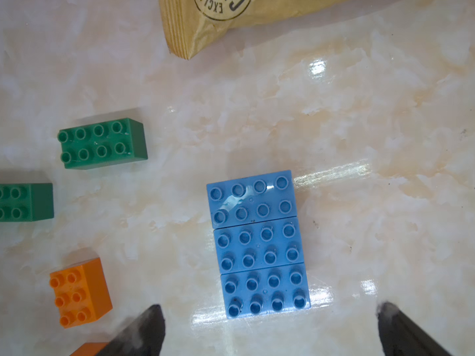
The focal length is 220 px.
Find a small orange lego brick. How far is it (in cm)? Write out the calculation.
Location: (79, 284)
Opposite edges: (73, 266), (88, 322)
Apparent span = √((88 − 73)² + (322 − 266)²) = 58 px
Physical span ≈ 4.7 cm
Distance = focal length × physical span / apparent span = 220 × 4.7 / 58 = 17.8 cm
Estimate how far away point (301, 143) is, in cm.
19.8
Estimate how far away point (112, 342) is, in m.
0.07
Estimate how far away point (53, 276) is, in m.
0.19
